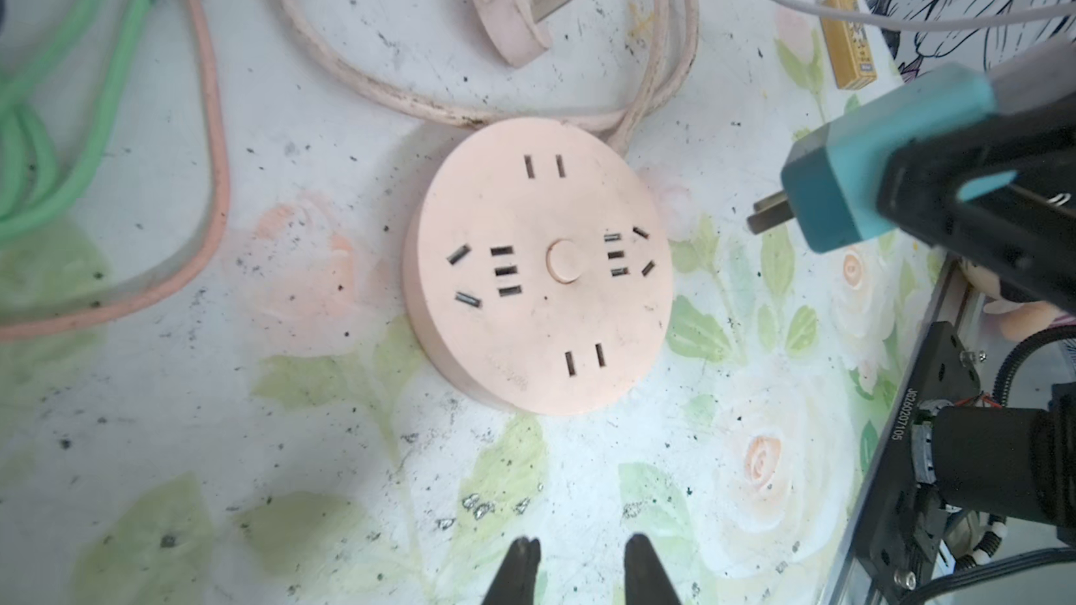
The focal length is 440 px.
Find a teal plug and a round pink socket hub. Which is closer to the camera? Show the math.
Teal plug: pixel (872, 162), depth ≈ 10.8 cm
Round pink socket hub: pixel (539, 262), depth ≈ 15.2 cm
Comparison: 10.8 < 15.2
Closer: teal plug
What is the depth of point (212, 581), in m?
0.121
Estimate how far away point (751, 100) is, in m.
0.270
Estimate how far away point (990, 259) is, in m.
0.100
